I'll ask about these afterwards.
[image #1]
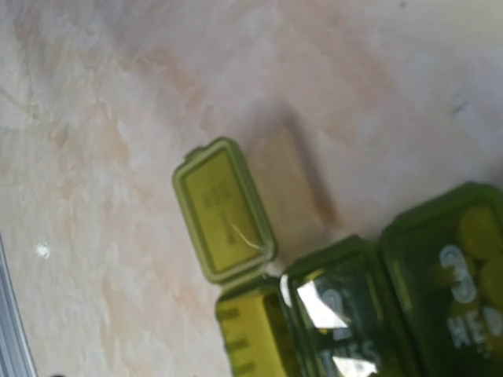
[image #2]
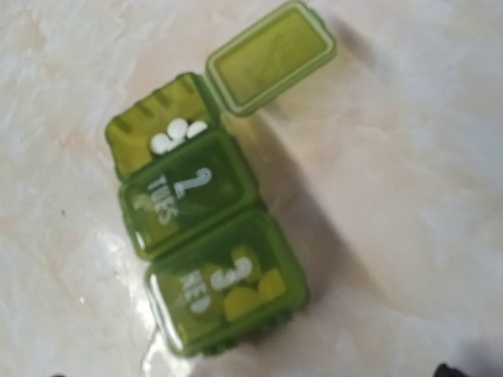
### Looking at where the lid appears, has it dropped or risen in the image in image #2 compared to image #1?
risen

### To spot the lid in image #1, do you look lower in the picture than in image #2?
yes

